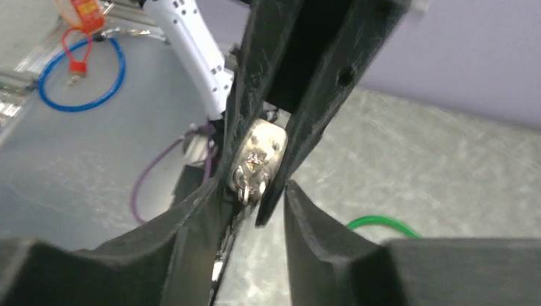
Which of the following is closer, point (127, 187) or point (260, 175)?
point (260, 175)

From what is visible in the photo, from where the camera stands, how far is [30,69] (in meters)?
0.697

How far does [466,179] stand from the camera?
25.48 inches

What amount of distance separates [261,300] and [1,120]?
2.028 feet

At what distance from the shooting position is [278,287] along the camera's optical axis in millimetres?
514

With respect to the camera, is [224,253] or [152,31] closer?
[224,253]

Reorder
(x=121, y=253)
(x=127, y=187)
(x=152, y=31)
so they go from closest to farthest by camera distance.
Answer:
(x=121, y=253) < (x=127, y=187) < (x=152, y=31)

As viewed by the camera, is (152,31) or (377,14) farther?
(152,31)

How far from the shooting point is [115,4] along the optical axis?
0.833 m

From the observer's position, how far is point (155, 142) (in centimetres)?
62.7

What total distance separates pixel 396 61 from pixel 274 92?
2.088ft

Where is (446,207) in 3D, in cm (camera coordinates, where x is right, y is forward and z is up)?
(33.2, 61.2, -10.2)

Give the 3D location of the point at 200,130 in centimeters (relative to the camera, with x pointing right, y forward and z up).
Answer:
(-14.3, 64.7, 4.6)

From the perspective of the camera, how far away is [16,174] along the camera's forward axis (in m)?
0.571

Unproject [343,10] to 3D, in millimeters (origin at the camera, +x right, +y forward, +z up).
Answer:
(32, 142, 63)

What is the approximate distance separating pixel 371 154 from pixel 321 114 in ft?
1.770

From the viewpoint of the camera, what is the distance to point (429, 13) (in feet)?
1.958

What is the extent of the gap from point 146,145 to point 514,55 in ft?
2.423

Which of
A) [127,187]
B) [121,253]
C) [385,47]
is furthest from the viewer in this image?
[385,47]

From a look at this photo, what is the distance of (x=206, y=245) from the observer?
0.115 m

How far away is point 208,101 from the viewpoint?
49.6 cm

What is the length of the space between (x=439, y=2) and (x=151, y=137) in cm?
59.6

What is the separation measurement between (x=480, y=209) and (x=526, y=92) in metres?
0.287
